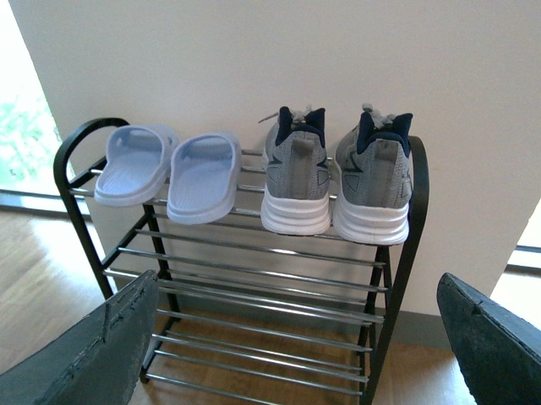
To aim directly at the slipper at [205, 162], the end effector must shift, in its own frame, down.
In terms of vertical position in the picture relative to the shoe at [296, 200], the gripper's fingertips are further down.
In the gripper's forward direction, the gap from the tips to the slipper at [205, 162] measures 39.3 cm.
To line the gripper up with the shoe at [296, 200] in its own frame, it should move 2.0 cm right and 11.5 cm down.
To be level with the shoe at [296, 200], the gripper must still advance 25.8 cm.
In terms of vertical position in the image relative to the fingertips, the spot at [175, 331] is further down.
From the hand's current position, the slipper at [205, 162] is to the left.
